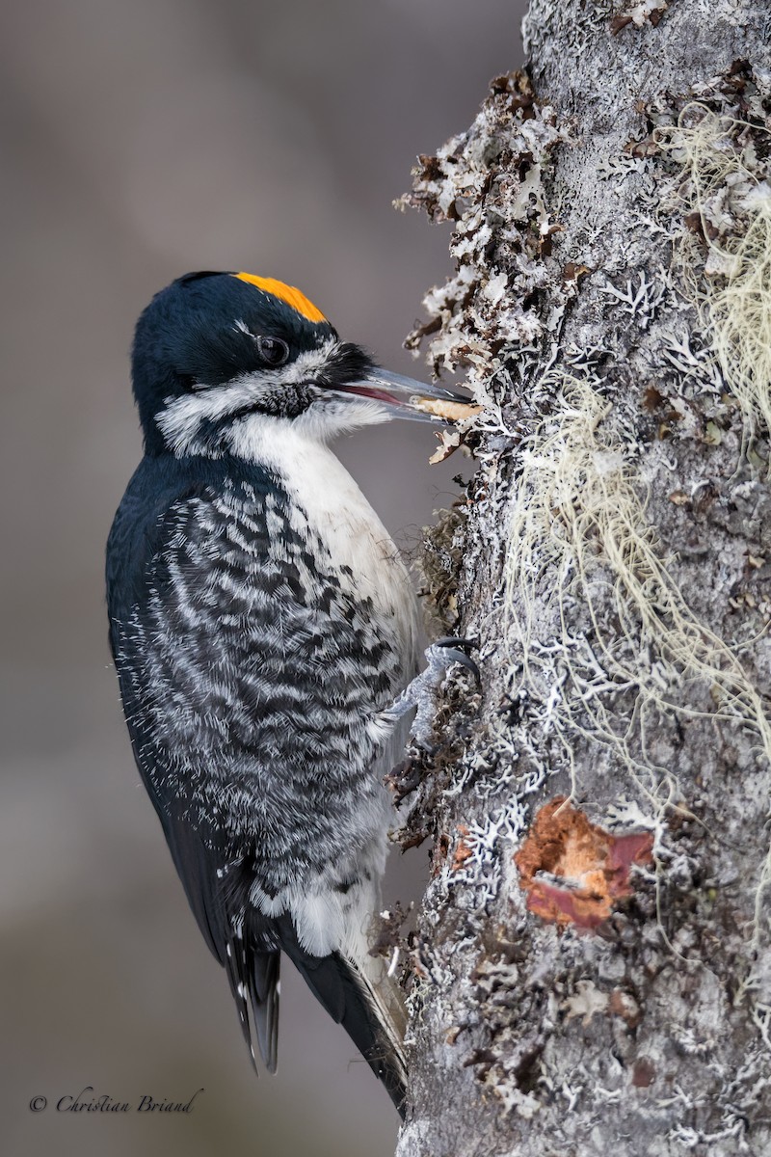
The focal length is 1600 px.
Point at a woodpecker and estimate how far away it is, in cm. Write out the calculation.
Pixel: (268, 642)
Endpoints: (227, 278), (274, 1070)
Apparent size = sqrt((274 - 227)^2 + (1070 - 278)^2) = 793 px
Actual size ≈ 18.3 cm
Distance from the camera = focal length * actual size / apparent size = 1600 * 18.3 / 793 = 36.9 cm
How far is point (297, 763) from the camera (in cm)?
35.9
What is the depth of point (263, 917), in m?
0.372
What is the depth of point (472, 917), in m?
0.286
